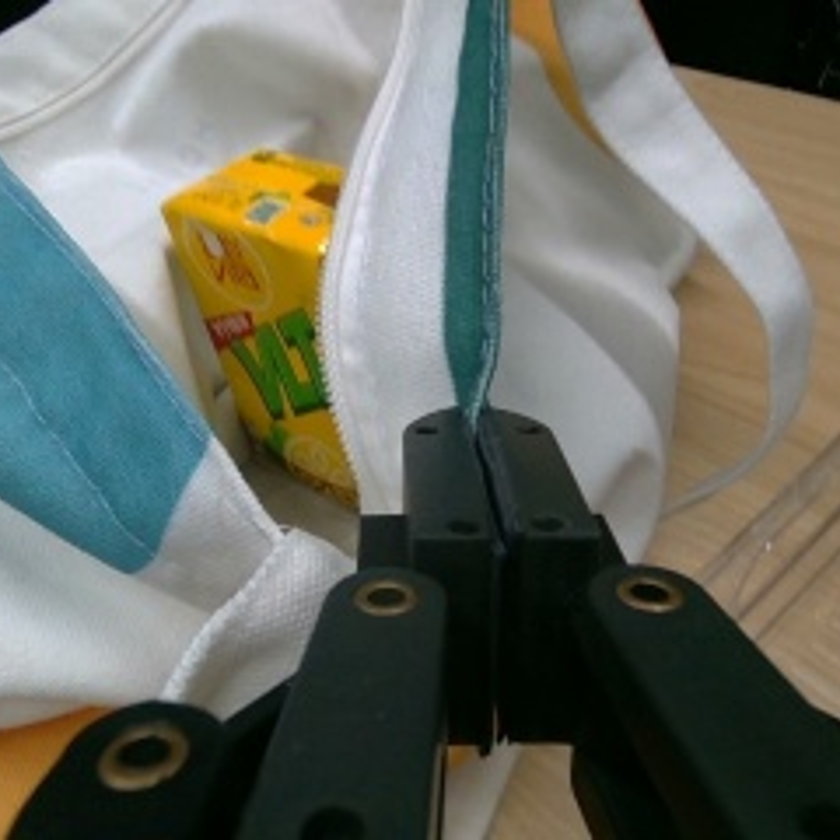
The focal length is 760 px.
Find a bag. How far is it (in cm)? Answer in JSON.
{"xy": [40, 568], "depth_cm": 15.5}
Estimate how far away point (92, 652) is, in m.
0.142
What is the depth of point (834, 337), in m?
0.301
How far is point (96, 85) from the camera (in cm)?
27.2
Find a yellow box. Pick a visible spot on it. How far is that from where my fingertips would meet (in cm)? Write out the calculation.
Where the fingertips would meet: pixel (468, 464), depth ≈ 11.2 cm
Yellow box: pixel (246, 218), depth ≈ 20.5 cm
Forward = object depth − fingertip depth = 20.5 − 11.2 = 9.3 cm
Right of the fingertips ≈ -5.2 cm
Down from the fingertips ≈ -6.1 cm
Straight-line distance = √(forward² + right² + down²) = √(9.3² + (-5.2)² + (-6.1)²) = 12.3 cm
